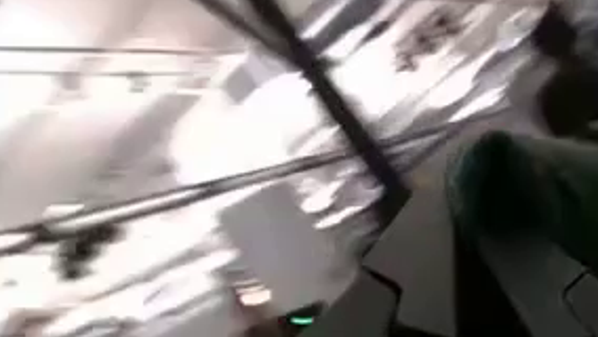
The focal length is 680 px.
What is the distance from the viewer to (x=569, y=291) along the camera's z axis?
68 mm

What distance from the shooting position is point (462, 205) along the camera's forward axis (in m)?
0.094

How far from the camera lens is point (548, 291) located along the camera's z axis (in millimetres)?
69

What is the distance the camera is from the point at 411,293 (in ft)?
0.229
